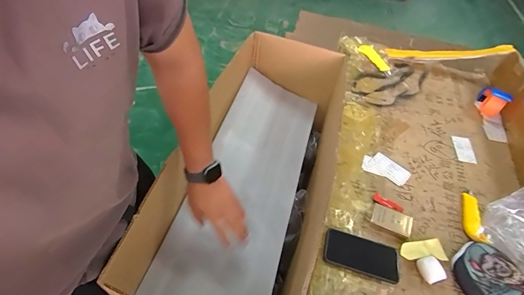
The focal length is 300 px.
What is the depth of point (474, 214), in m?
0.717
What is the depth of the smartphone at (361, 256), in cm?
66.8
